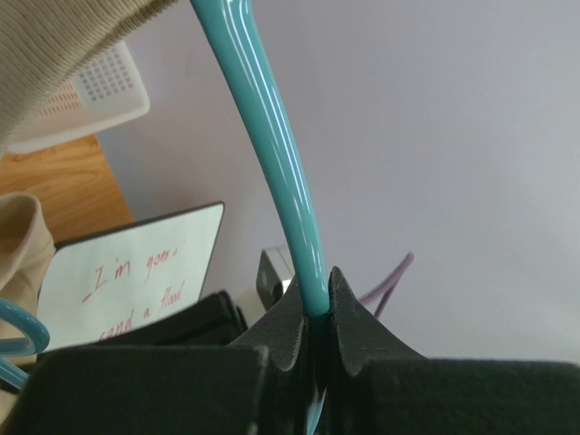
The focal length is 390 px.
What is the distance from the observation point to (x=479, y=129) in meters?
0.645

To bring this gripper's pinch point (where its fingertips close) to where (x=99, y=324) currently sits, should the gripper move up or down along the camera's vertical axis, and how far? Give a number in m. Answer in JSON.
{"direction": "down", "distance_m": 0.102}

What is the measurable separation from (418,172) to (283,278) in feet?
1.646

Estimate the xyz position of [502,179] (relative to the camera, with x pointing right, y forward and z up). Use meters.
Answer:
(0.375, 0.662, 0.068)

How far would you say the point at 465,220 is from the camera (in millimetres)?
697

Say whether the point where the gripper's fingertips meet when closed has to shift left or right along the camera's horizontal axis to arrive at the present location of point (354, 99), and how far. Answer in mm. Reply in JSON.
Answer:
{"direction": "right", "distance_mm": 100}

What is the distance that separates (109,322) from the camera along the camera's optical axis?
0.484 meters

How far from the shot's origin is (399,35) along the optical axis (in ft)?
2.061

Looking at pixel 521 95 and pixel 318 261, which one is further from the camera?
pixel 521 95

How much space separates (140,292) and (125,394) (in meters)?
0.544

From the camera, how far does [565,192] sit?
2.126 ft

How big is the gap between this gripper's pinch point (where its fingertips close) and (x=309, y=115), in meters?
0.588

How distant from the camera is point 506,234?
69.0 cm

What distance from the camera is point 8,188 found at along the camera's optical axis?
0.558 m

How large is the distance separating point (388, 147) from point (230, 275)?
419 mm

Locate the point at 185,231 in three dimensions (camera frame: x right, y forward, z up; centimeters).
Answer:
(-15.7, 60.8, -2.1)

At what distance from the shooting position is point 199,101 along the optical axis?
0.739 m

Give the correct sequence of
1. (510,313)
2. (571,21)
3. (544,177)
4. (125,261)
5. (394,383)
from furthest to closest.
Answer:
(510,313) → (544,177) → (571,21) → (125,261) → (394,383)

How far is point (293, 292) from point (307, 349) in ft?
0.124

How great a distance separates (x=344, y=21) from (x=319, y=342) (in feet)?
2.184

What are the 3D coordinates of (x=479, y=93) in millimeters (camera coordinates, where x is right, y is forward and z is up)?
(316, 628, 207)

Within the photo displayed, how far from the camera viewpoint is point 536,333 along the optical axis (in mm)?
740

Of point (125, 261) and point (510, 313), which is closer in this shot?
point (125, 261)

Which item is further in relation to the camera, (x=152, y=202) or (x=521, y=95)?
(x=152, y=202)

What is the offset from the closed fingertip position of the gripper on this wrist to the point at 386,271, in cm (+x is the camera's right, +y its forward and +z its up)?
(17.9, 61.3, -8.7)

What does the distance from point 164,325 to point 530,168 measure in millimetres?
651

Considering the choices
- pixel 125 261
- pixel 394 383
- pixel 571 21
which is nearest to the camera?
pixel 394 383
